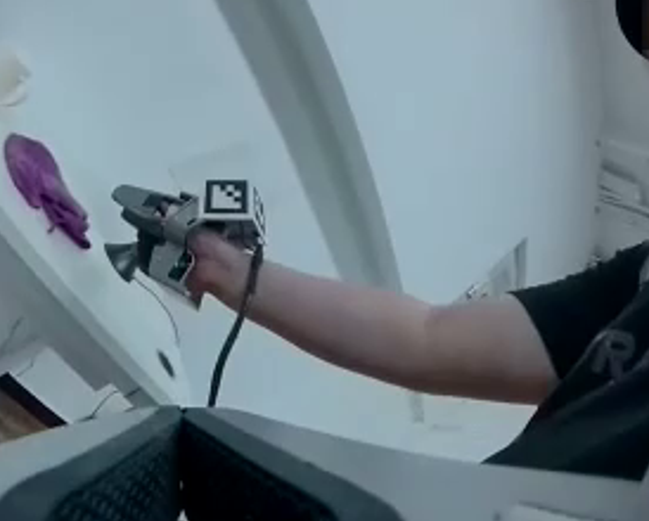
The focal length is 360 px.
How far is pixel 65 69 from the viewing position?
64.1 cm

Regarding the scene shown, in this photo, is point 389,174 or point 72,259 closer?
point 72,259

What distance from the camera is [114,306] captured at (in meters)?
0.488

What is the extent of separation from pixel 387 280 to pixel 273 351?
1.673 feet

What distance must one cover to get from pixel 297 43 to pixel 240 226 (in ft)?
2.527

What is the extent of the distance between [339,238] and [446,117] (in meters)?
0.534

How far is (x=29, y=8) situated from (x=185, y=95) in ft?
1.536

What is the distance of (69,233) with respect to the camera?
1.429ft

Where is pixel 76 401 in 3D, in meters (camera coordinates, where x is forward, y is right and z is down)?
(1.052, -0.850, 0.550)

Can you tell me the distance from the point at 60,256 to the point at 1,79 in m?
0.289

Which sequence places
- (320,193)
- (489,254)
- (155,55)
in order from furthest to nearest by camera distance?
(489,254)
(320,193)
(155,55)

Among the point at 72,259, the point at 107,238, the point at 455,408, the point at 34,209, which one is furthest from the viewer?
the point at 455,408

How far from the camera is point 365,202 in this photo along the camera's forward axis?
1.221 m

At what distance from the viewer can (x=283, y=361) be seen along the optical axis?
57.50 inches

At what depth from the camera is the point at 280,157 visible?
3.515 feet

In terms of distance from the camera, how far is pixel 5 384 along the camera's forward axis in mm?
859

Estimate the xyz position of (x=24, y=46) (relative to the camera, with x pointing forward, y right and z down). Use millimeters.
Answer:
(559, -665, -531)

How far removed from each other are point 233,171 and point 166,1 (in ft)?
1.786

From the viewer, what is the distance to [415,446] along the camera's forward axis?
200.9 centimetres

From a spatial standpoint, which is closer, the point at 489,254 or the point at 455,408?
the point at 489,254

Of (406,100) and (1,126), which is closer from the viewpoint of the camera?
(1,126)

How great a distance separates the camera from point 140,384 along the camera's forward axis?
1.581 ft

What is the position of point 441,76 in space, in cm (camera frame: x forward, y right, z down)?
(111.9, 39.9, -55.6)
